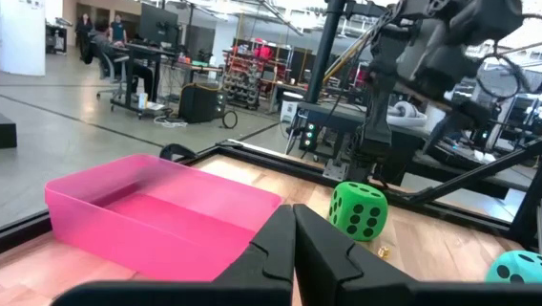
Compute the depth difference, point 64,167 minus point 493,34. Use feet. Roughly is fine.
~7 ft
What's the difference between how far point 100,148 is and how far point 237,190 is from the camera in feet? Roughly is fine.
~8 ft
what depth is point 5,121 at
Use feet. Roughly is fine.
~9 ft
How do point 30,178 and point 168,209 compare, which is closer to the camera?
point 168,209
